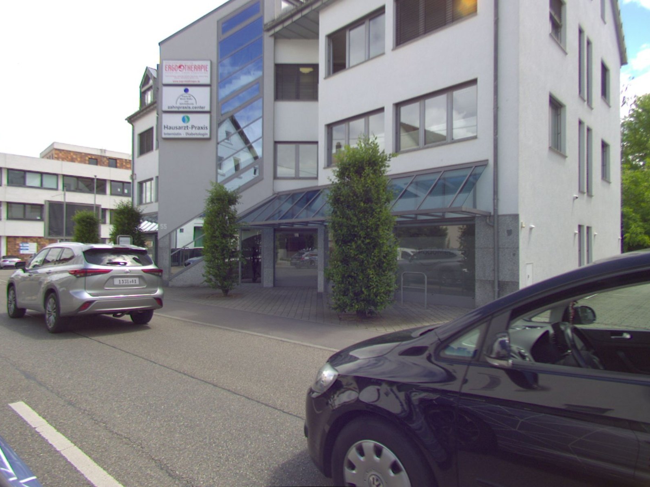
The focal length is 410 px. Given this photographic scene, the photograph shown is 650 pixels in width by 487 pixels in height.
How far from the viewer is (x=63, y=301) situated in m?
7.20

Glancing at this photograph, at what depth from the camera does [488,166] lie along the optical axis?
10500mm

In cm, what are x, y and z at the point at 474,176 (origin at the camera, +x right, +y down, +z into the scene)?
(393, -171, 1074)

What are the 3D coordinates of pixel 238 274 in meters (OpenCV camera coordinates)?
(-2.96, 1.03, 13.83)

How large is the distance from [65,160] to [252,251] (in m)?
41.9

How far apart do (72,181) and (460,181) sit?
176 ft

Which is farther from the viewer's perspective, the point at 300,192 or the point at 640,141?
the point at 640,141

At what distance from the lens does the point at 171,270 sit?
26.4 ft

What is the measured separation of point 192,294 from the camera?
1433cm

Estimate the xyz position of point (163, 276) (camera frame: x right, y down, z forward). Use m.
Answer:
(-3.18, 0.63, 7.88)

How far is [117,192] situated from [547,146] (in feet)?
190

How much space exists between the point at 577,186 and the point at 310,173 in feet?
31.9

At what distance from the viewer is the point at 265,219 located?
17.0 metres

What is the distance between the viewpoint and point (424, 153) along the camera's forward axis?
11809 millimetres

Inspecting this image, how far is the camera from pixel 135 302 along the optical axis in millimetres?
7334

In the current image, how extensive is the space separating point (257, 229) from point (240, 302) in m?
4.87

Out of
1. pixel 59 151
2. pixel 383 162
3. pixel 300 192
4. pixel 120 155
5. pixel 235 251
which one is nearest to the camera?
pixel 383 162

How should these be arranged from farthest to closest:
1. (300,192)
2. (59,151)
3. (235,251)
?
(59,151)
(300,192)
(235,251)

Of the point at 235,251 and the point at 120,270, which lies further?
the point at 235,251

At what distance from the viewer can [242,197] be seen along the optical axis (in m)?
16.6

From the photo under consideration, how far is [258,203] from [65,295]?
996 centimetres

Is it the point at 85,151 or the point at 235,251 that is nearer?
the point at 235,251

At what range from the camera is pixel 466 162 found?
10912 mm
